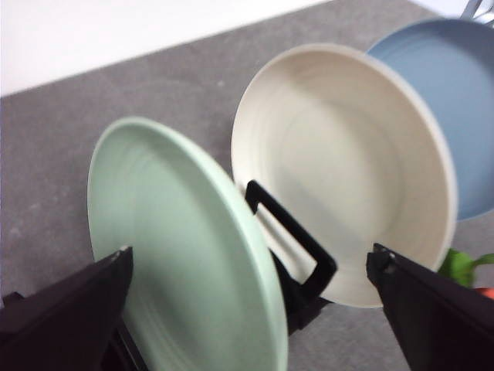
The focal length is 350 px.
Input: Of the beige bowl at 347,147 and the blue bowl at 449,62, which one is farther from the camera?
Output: the blue bowl
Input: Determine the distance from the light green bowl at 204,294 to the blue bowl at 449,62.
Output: 31.3 cm
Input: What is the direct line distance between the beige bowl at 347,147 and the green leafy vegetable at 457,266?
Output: 14.6 cm
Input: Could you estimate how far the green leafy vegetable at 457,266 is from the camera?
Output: 30.1 cm
